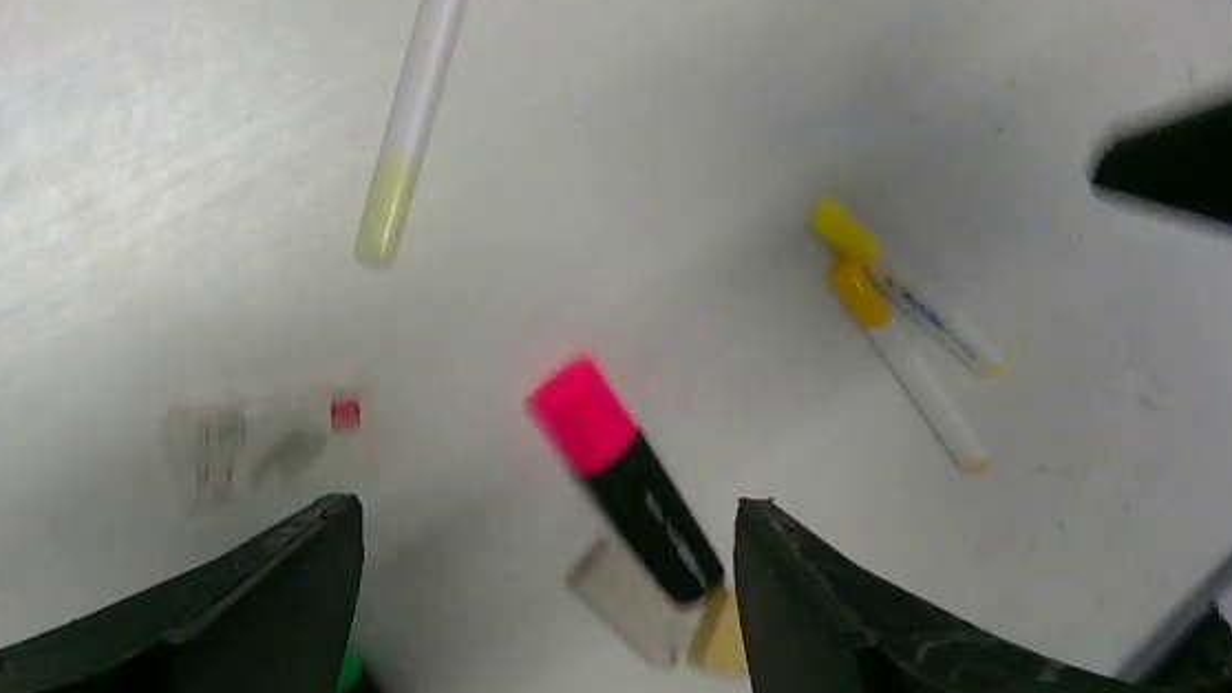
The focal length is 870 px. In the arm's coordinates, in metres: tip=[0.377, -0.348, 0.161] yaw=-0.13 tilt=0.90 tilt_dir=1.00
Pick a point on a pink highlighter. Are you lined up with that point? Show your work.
Pink highlighter: at (625, 480)
Going straight down, the gripper lands at: (364, 441)
Error right in the image ≈ 0.089 m
Error up in the image ≈ -0.019 m
Image right, in the arm's axes = (cos(yaw), sin(yaw)) = (cos(-0.13), sin(-0.13)) = (0.992, -0.130)
Image up, in the arm's axes = (-sin(yaw), cos(yaw)) = (0.130, 0.992)
Move = error right * image right + error up * image up = 0.089 * (0.992, -0.130) + (-0.019) * (0.130, 0.992) = (0.086, -0.030) m
Goal = tip + move = (0.377, -0.348) + (0.086, -0.030) = (0.463, -0.378) m
Distance to move = sqrt(0.086^2 + (-0.030)^2) = 0.091 m
Lined up (within 0.02 m)? 0.091 >= 0.02, so no
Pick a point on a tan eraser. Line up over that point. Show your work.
Tan eraser: at (723, 634)
Going straight down, the gripper lands at: (364, 441)
Error right in the image ≈ 0.136 m
Error up in the image ≈ -0.082 m
Image right, in the arm's axes = (cos(yaw), sin(yaw)) = (cos(-0.13), sin(-0.13)) = (0.992, -0.130)
Image up, in the arm's axes = (-sin(yaw), cos(yaw)) = (0.130, 0.992)
Move = error right * image right + error up * image up = 0.136 * (0.992, -0.130) + (-0.082) * (0.130, 0.992) = (0.124, -0.099) m
Goal = tip + move = (0.377, -0.348) + (0.124, -0.099) = (0.501, -0.447) m
Distance to move = sqrt(0.124^2 + (-0.099)^2) = 0.159 m
Lined up already (within 0.02 m)? 0.159 >= 0.02, so no
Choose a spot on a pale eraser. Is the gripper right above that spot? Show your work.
Pale eraser: at (625, 601)
Going straight down, the gripper lands at: (364, 441)
Error right in the image ≈ 0.093 m
Error up in the image ≈ -0.063 m
Image right, in the arm's axes = (cos(yaw), sin(yaw)) = (cos(-0.13), sin(-0.13)) = (0.992, -0.130)
Image up, in the arm's axes = (-sin(yaw), cos(yaw)) = (0.130, 0.992)
Move = error right * image right + error up * image up = 0.093 * (0.992, -0.130) + (-0.063) * (0.130, 0.992) = (0.084, -0.075) m
Goal = tip + move = (0.377, -0.348) + (0.084, -0.075) = (0.461, -0.423) m
Distance to move = sqrt(0.084^2 + (-0.075)^2) = 0.113 m
Lined up (within 0.02 m)? 0.113 >= 0.02, so no
